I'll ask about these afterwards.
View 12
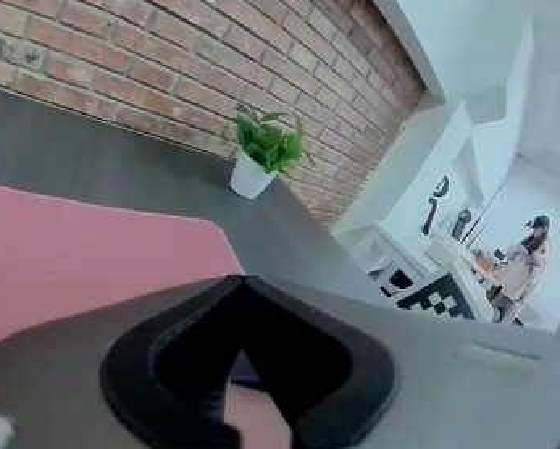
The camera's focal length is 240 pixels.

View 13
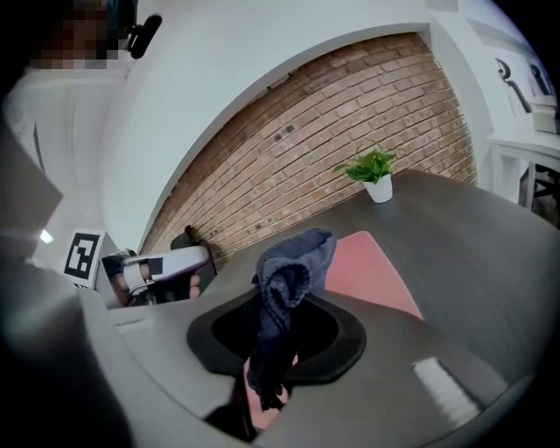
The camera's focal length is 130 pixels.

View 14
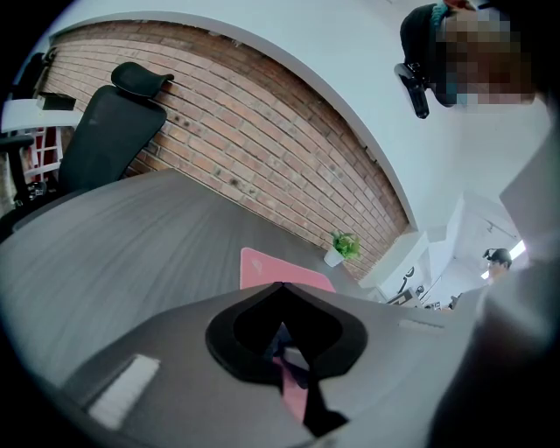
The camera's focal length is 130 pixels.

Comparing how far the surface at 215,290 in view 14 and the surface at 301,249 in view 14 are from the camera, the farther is the surface at 301,249 in view 14.
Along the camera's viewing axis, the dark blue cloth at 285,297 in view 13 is 82 millimeters out.
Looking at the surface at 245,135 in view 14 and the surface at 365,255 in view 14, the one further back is the surface at 365,255 in view 14.
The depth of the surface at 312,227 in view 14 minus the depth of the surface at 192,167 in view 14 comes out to 276 millimeters.
